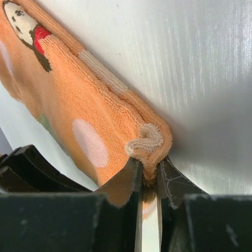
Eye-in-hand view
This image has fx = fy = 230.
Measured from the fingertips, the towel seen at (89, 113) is 2.2 in away.
